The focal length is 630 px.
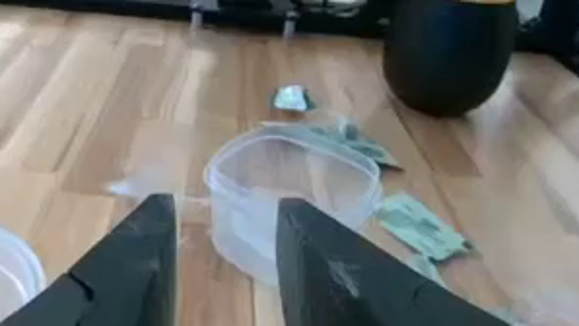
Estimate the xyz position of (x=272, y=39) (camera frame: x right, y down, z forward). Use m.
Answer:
(-0.020, -0.140, 0.716)

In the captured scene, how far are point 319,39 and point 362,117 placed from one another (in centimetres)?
20.0

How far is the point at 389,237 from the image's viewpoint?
1.360 ft

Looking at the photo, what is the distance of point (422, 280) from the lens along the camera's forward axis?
0.266 feet

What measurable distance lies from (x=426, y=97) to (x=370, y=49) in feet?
0.553

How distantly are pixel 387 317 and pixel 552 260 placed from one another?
38.3 cm

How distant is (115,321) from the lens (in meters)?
0.063

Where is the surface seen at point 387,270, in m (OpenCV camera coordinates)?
(0.012, 0.013, 0.083)

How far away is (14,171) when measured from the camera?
408 millimetres

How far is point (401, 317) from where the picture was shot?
0.071 m

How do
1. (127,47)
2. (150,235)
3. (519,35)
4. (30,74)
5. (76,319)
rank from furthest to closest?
(519,35) > (127,47) > (30,74) > (150,235) > (76,319)

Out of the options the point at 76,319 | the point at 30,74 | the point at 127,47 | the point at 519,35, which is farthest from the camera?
the point at 519,35

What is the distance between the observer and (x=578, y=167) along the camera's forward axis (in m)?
0.542

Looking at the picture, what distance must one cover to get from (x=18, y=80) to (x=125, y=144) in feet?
0.480

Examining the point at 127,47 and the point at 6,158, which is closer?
the point at 6,158

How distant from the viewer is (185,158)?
461 millimetres

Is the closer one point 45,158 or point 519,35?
point 45,158

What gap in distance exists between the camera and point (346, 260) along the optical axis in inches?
3.35

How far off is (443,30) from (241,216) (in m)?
0.285

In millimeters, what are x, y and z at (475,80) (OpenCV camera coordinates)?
(155, -72, 568)

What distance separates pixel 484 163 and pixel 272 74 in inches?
8.42

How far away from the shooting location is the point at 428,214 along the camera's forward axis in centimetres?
44.4

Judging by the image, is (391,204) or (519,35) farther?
(519,35)
